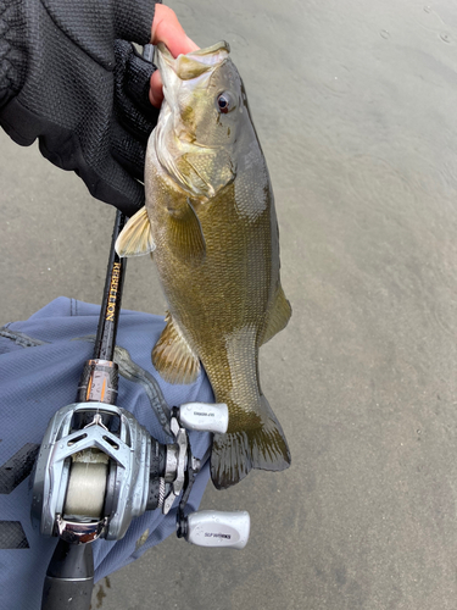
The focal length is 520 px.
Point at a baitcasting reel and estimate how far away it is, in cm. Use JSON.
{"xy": [124, 475], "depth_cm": 23.9}
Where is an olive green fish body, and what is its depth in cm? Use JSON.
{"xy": [215, 254], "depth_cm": 33.4}
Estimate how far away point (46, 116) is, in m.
0.286
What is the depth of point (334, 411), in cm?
49.2
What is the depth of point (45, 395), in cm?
30.0
